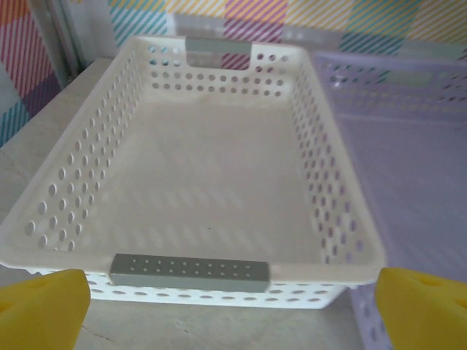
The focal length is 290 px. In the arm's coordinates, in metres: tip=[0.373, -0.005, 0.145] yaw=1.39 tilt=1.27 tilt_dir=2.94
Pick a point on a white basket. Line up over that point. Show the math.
White basket: pixel (219, 182)
Spot straight below the gripper: below the image
Error right in the image ~ -0.001 m
Error up in the image ~ 0.163 m
Image right, in the arm's axes = (cos(yaw), sin(yaw)) = (cos(1.39), sin(1.39)) = (0.180, 0.984)
Image up, in the arm's axes = (-sin(yaw), cos(yaw)) = (-0.984, 0.180)
Move = error right * image right + error up * image up = -0.001 * (0.180, 0.984) + 0.163 * (-0.984, 0.180) = (-0.161, 0.028) m
New position = tip + move = (0.373, -0.005) + (-0.161, 0.028) = (0.212, 0.023) m
Distance to move = sqrt((-0.161)**2 + 0.028**2) = 0.163 m
Lined up to begin with (within 0.02 m)? 0.163 >= 0.02, so no
